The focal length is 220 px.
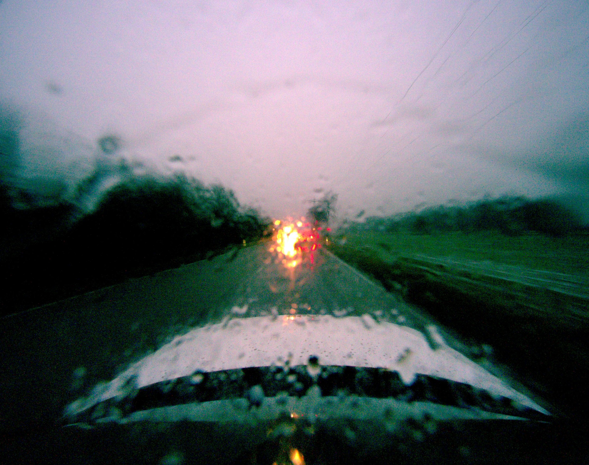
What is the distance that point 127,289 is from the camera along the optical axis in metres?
6.05

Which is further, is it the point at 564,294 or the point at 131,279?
the point at 564,294

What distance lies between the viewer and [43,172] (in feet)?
29.1

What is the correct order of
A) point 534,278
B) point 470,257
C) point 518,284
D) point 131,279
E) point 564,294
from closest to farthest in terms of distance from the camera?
1. point 131,279
2. point 564,294
3. point 518,284
4. point 534,278
5. point 470,257

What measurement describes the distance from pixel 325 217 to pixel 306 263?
2483 cm

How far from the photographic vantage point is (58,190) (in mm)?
9743

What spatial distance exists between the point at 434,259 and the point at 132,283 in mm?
23780

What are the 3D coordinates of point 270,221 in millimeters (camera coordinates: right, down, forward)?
(-7441, -2626, 57588)

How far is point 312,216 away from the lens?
189 feet

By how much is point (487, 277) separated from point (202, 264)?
591 inches

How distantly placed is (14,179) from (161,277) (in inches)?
305

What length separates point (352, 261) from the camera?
37.0 ft

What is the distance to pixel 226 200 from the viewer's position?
35399 mm

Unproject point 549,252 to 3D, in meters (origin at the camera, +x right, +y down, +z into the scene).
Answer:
(29.17, 2.39, 25.64)

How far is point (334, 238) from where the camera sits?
24434 millimetres

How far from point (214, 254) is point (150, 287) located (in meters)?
9.22

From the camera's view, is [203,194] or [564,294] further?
[203,194]

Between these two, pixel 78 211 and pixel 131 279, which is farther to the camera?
pixel 78 211

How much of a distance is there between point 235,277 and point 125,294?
3.06m

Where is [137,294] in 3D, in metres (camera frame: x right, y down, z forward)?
(-4.08, 1.58, 5.58)

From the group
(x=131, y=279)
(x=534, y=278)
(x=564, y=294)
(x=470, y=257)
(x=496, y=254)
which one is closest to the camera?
(x=131, y=279)

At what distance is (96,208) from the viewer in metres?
12.7

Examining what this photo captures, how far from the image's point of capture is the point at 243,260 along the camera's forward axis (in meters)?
12.4
